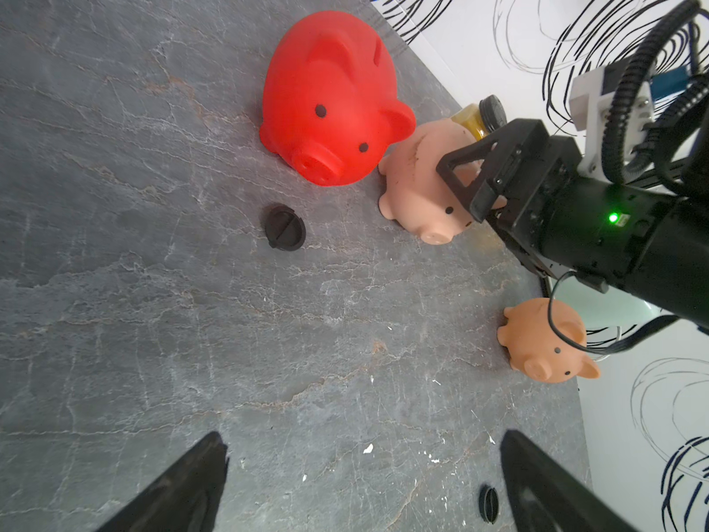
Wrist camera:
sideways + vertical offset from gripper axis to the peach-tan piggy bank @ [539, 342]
242 millimeters right, then 179 millimeters down

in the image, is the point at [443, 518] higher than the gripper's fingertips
no

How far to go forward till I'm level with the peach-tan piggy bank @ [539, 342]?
~258 millimeters

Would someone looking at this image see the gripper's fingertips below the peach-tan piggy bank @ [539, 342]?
yes

